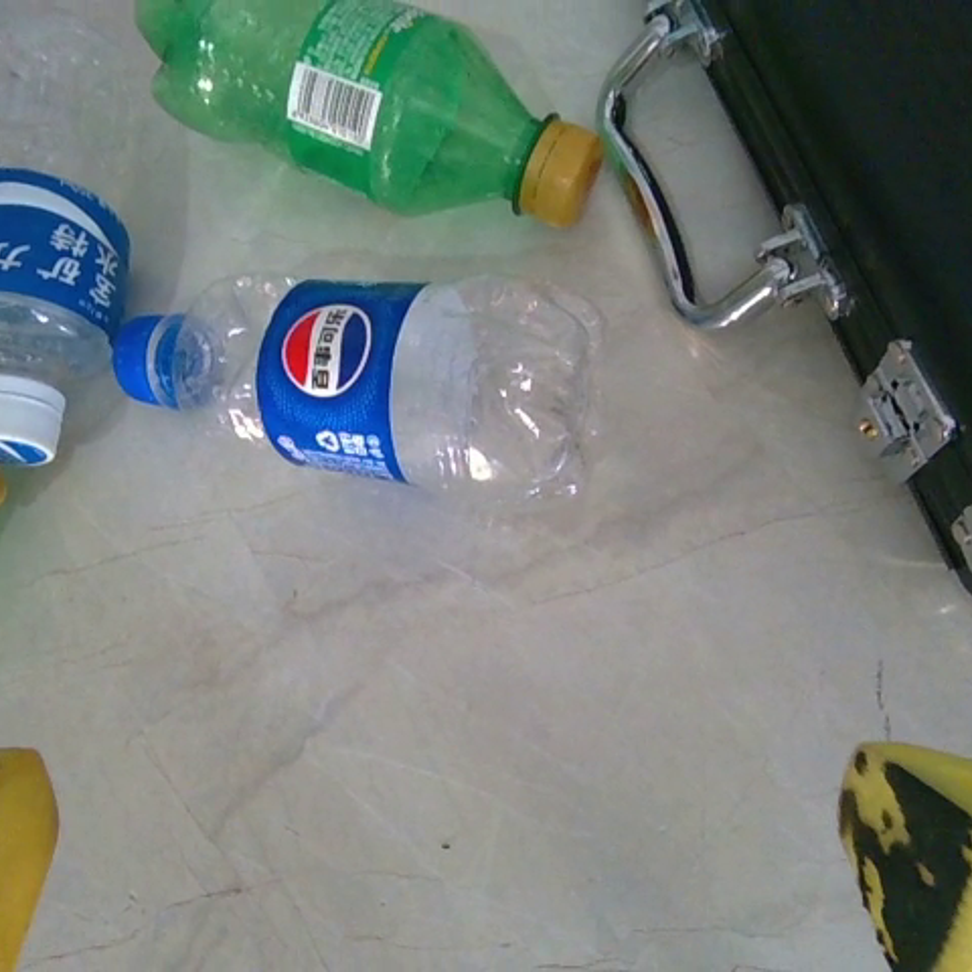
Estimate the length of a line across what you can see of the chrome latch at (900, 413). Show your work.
Actual size ≈ 2.6 cm
Opposite edges: (875, 370), (928, 461)
Size in the image = sqrt((928 - 875)^2 + (461 - 370)^2) = 105 px
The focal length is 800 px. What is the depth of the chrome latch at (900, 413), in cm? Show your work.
Depth = focal length * actual size / size in the image = 800 * 2.6 / 105 = 19.8 cm
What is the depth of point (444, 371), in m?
0.201
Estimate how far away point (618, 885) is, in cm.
21.0
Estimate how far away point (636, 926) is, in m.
0.206
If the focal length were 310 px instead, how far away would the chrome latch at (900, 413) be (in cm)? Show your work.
Depth = focal length * actual size / size in the image = 310 * 2.6 / 105 = 7.7 cm
